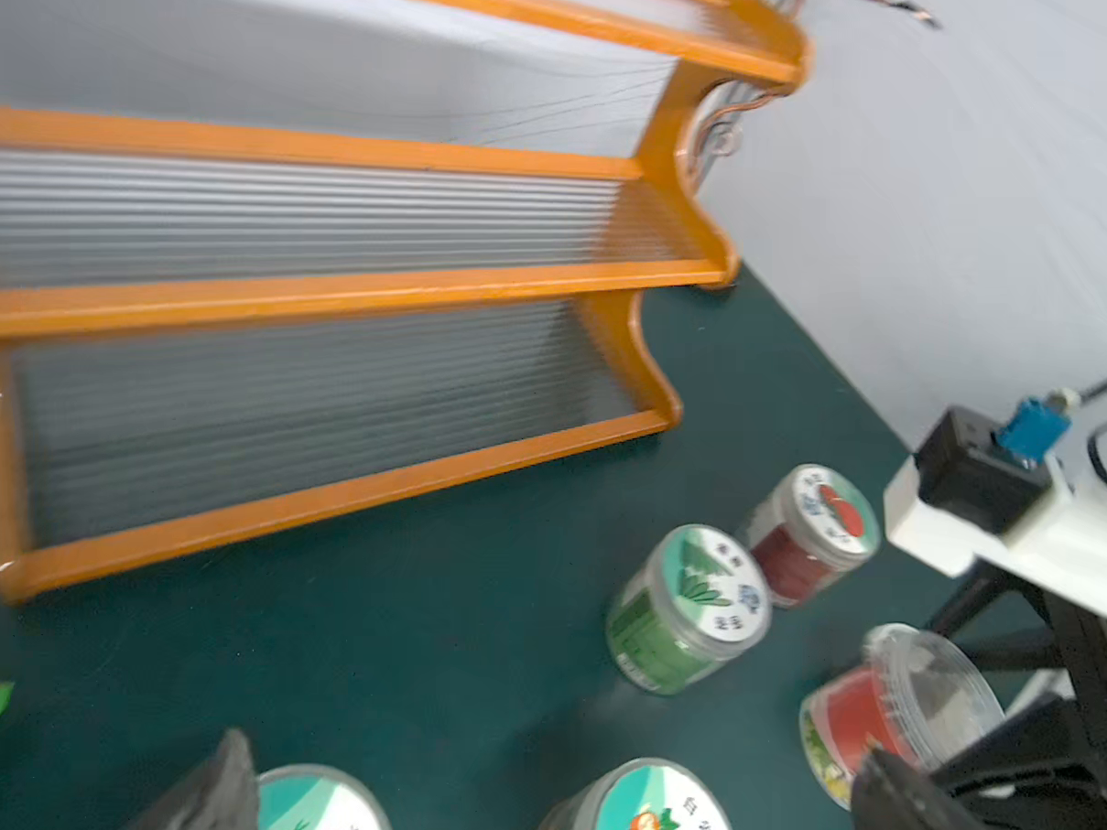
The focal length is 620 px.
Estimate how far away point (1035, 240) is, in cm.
65.4
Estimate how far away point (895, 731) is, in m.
0.262
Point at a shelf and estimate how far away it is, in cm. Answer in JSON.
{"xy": [298, 294], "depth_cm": 31.9}
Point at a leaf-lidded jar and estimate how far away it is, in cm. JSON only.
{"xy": [688, 607], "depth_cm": 38.4}
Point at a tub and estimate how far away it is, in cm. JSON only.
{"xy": [898, 712], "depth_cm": 26.2}
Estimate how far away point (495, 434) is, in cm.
51.5
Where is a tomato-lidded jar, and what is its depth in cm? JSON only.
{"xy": [811, 532], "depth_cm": 47.0}
